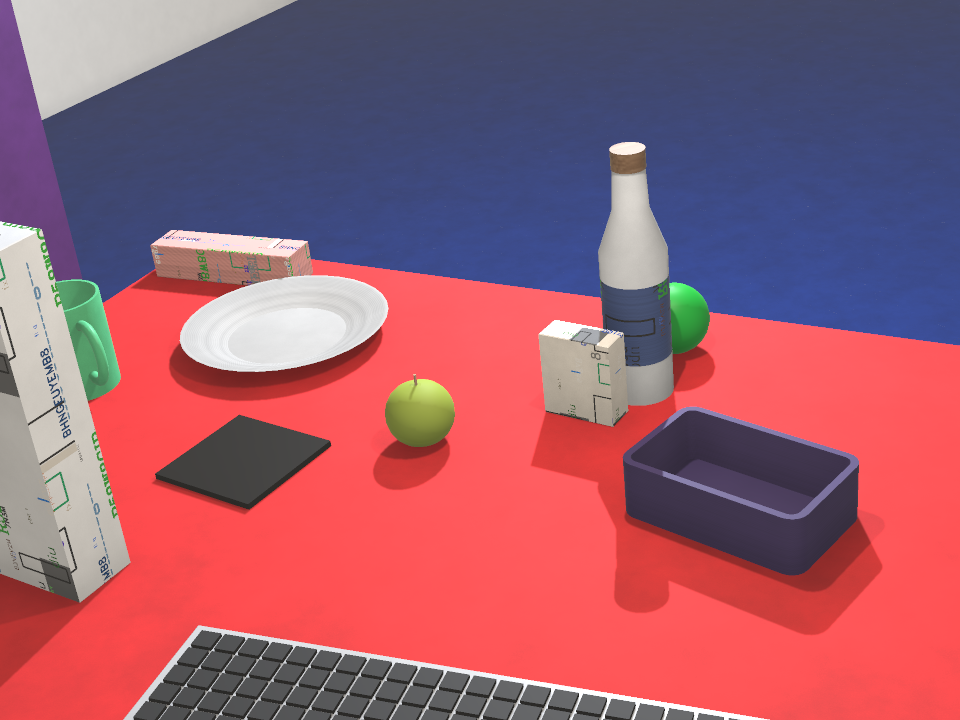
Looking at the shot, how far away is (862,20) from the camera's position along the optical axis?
4.400 meters

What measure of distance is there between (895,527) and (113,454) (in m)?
0.679

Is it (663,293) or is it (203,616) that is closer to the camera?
(203,616)

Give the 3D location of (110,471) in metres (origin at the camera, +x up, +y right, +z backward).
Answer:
(-0.099, -0.327, -1.268)

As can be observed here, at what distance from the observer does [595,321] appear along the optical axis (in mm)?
1428

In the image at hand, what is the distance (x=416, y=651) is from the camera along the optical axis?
1011 mm

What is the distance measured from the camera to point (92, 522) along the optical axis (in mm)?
1097

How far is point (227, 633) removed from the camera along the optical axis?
102.7 cm

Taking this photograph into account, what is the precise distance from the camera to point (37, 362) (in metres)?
1.022

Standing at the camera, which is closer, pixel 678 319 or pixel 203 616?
pixel 203 616

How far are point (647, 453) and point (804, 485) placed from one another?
124 mm

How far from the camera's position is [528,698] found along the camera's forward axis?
3.057 ft

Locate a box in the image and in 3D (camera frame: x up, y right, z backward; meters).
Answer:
[584, 372], at (-0.011, 0.090, -1.237)

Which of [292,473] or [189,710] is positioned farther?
[292,473]

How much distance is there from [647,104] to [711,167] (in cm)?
51.9

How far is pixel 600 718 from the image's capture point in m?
0.913

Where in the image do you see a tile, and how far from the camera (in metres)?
[243, 461], 1.249 metres

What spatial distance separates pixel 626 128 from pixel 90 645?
2909 mm

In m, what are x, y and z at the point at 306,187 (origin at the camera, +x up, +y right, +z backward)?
(0.435, -0.438, -3.619)
